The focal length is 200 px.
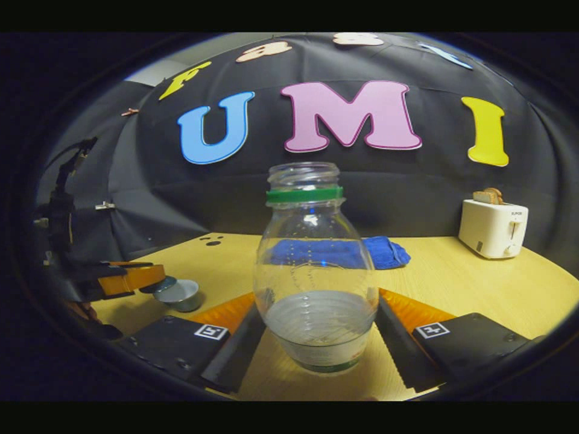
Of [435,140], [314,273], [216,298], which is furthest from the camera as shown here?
[435,140]

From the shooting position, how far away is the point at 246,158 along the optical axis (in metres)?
0.65

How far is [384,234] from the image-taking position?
601mm

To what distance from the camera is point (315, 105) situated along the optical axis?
53.4 centimetres

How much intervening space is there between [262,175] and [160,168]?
19.64 inches

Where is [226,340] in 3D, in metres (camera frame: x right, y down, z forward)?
(-0.033, 0.065, 0.073)

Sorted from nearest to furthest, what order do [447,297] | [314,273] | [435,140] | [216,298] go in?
[314,273]
[447,297]
[216,298]
[435,140]

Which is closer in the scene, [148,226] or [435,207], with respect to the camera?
[435,207]

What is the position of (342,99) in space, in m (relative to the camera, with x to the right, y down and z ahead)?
(0.149, -0.423, 0.507)

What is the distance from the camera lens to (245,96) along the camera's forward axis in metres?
0.58

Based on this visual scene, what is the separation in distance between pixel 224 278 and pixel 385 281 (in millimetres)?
329

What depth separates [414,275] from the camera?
12.60 inches

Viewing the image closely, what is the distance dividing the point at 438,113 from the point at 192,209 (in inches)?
38.53

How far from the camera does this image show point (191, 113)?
0.62 metres

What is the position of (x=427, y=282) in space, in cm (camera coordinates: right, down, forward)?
(25.3, 13.2, 28.1)

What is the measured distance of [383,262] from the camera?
38.6 centimetres

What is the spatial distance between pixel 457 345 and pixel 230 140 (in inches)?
29.63

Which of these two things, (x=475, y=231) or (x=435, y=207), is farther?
(x=435, y=207)

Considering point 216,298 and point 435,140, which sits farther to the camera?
point 435,140

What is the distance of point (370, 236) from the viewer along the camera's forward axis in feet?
2.03

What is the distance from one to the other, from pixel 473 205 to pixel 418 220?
0.20 metres

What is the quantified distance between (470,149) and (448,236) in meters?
0.36

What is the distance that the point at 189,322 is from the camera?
8.0 centimetres
